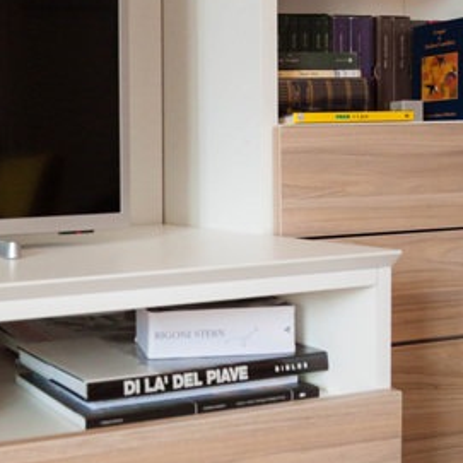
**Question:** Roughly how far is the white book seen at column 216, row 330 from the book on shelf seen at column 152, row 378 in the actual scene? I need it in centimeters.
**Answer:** about 11.9 centimeters

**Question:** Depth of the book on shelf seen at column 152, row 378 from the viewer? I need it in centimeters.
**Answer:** about 124.9 centimeters

